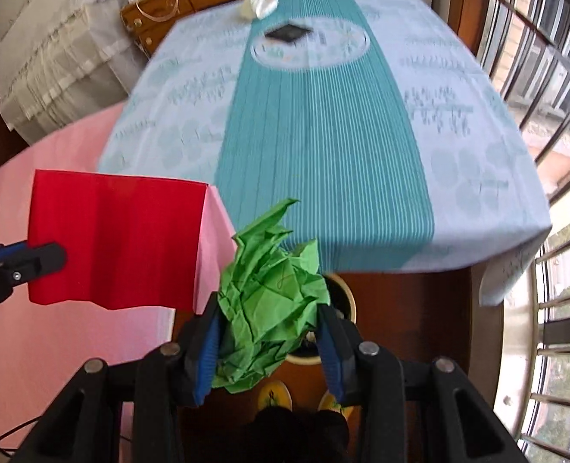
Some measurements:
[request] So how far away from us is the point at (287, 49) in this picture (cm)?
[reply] approx. 36.0 centimetres
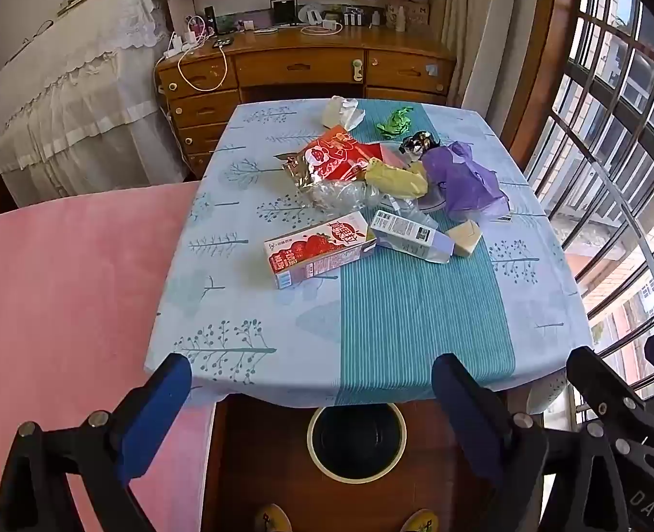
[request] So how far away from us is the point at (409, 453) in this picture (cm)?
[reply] approx. 79.4 centimetres
